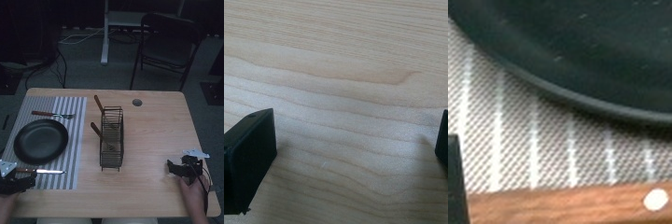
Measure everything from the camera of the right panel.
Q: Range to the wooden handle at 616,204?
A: 12.6 centimetres
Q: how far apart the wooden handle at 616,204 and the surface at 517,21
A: 8.5 centimetres
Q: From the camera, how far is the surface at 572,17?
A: 18.2 centimetres
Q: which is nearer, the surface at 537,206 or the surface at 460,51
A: the surface at 537,206
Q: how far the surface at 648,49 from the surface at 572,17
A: 3.5 centimetres
